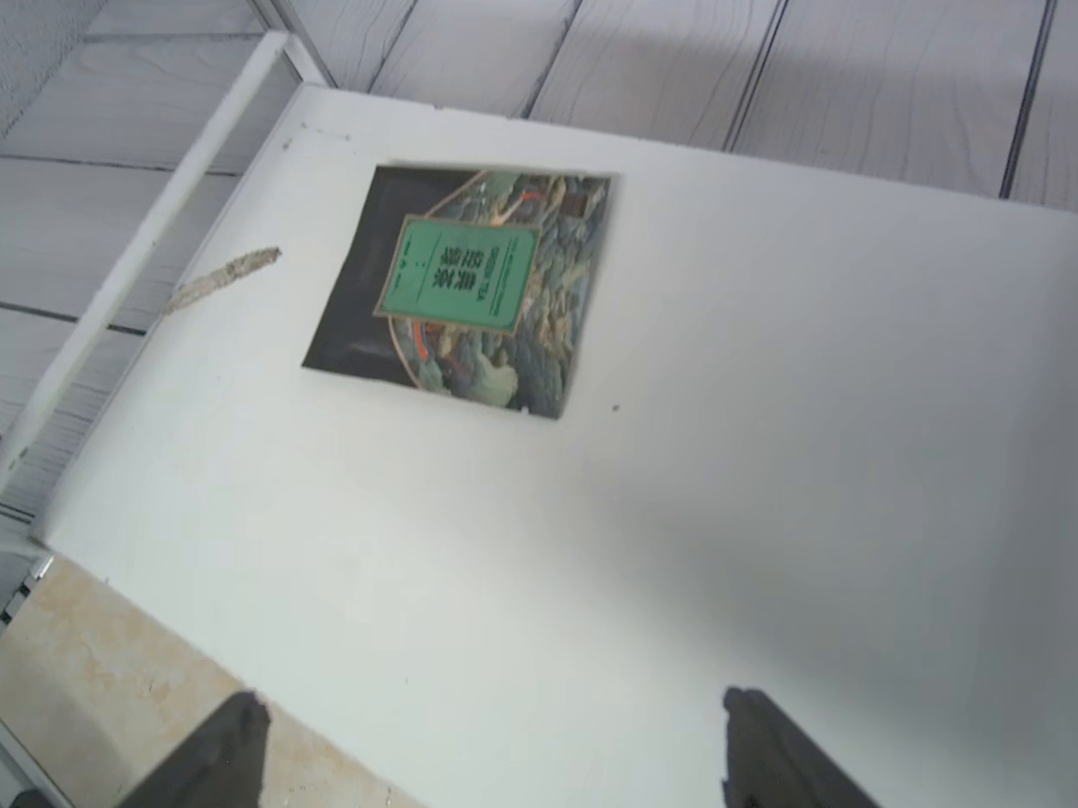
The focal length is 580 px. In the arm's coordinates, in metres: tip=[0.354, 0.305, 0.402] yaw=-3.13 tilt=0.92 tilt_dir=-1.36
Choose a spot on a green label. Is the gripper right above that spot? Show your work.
Green label: at (462, 286)
Going straight down, the gripper lands at: (557, 688)
Gap right in the image ≈ -0.027 m
Gap up in the image ≈ 0.108 m
Image right, in the arm's axes = (cos(yaw), sin(yaw)) = (cos(-3.13), sin(-3.13)) = (-1.000, -0.012)
Image up, in the arm's axes = (-sin(yaw), cos(yaw)) = (0.012, -1.000)
Move = gap right * image right + gap up * image up = -0.027 * (-1.000, -0.012) + 0.108 * (0.012, -1.000) = (0.028, -0.108) m
New position = tip + move = (0.354, 0.305) + (0.028, -0.108) = (0.382, 0.197) m
Distance to move = sqrt(0.028^2 + (-0.108)^2) = 0.112 m
Lined up (within 0.02 m)? 0.112 >= 0.02, so no
